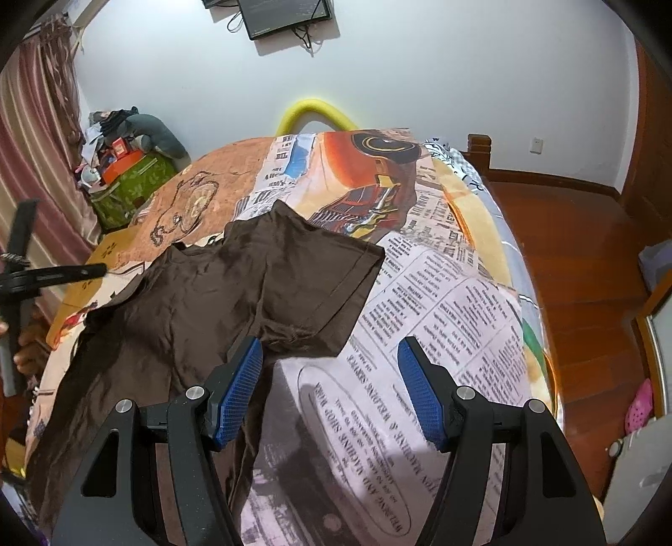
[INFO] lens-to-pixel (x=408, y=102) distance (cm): 101
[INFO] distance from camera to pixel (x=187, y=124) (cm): 122
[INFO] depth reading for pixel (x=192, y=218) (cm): 52
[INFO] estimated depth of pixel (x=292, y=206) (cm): 32
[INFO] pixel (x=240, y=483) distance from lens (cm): 13
